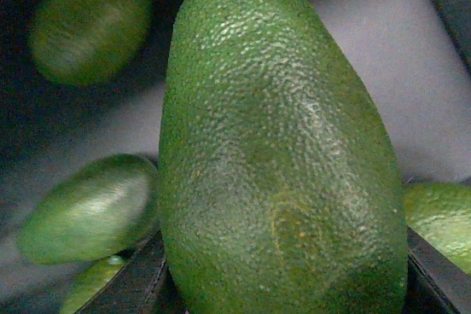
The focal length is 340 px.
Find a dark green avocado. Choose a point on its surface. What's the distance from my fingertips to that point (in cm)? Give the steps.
Where the fingertips would meet: at (281, 214), depth ≈ 10.0 cm
Dark green avocado: at (280, 169), depth ≈ 5.9 cm
Forward = object depth - fingertip depth = 5.9 - 10.0 = -4.1 cm
Right of the fingertips ≈ -0.3 cm
Down from the fingertips ≈ -1.7 cm
Straight-line distance = √(forward² + right² + down²) = √((-4.1)² + (-0.3)² + (-1.7)²) = 4.4 cm
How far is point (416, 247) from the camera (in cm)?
7.5
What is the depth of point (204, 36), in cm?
6.6
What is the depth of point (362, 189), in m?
0.06
